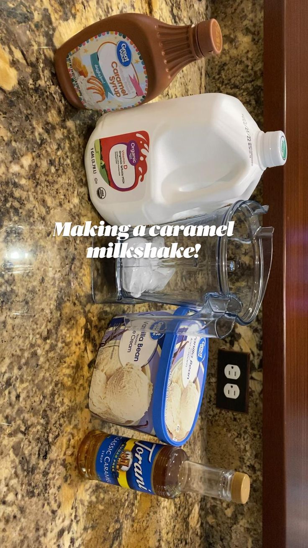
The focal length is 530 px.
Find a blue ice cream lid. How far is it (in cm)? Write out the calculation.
Pixel: (179, 384)
Edge pixels: (171, 444), (188, 309)
Size in the image = sqrt((188 - 171)^2 + (444 - 309)^2) = 136 px
Real size ≈ 18.0 cm
Distance = focal length * real size / size in the image = 530 * 18.0 / 136 = 70.1 cm
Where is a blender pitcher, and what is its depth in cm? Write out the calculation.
Pixel: (200, 274)
Edge pixels: (93, 295), (270, 254)
Size in the image = sqrt((270 - 93)^2 + (295 - 254)^2) = 182 px
Real size ≈ 24.7 cm
Distance = focal length * real size / size in the image = 530 * 24.7 / 182 = 71.9 cm
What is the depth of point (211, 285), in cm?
69.9
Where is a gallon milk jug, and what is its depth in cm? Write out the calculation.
Pixel: (176, 158)
Edge pixels: (88, 177), (285, 137)
Size in the image = sqrt((285 - 88)^2 + (177 - 137)^2) = 201 px
Real size ≈ 24.5 cm
Distance = focal length * real size / size in the image = 530 * 24.5 / 201 = 64.6 cm
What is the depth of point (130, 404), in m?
0.684
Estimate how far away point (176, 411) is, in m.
0.705
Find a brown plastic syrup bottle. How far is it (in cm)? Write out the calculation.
Pixel: (130, 59)
Edge pixels: (58, 79), (220, 33)
Size in the image = sqrt((220 - 58)^2 + (79 - 33)^2) = 168 px
Real size ≈ 19.3 cm
Distance = focal length * real size / size in the image = 530 * 19.3 / 168 = 60.9 cm
